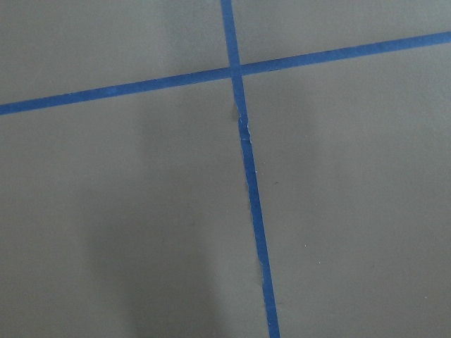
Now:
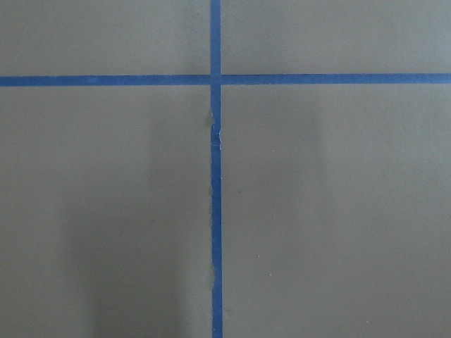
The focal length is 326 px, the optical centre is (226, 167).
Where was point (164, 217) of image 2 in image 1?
[204, 218]
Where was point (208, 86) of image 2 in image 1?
[229, 79]
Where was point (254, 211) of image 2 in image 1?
[294, 201]
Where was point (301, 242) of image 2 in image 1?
[347, 226]
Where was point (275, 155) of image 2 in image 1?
[308, 140]
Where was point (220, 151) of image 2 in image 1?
[250, 144]
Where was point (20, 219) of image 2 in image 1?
[63, 239]
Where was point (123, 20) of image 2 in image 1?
[133, 24]
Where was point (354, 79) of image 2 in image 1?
[381, 48]
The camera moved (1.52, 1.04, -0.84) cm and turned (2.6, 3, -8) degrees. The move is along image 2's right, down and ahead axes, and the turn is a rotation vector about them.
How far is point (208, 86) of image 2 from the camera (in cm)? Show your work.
In image 1: (229, 79)
Lens distortion: small
With the camera's turn undone = (229, 79) rotated by (-2.6, -3, 8) degrees = (223, 95)
Shift in x = 223 − 208 = 15 px
Pixels from centre = 223 − 226 = -3 px
Depth = (focal length × move right − pixels from centre × move ahead) ÷ shift = (326 × 1.52 − (-3) × (-0.84)) ÷ 15 = (495.52 − 2.52) ÷ 15 = 493 ÷ 15 = 32.9 cm
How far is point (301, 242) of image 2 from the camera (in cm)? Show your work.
In image 1: (347, 226)
Lens distortion: small
With the camera's turn undone = (347, 226) rotated by (-2.6, -3, 8) degrees = (319, 255)
Shift in x = 319 − 301 = 18 px
Pixels from centre = 319 − 226 = 93 px
Depth = (focal length × move right − pixels from centre × move ahead) ÷ shift = (326 × 1.52 − 93 × (-0.84)) ÷ 18 = (495.52 − (-78.12)) ÷ 18 = 573.64 ÷ 18 = 31.9 cm
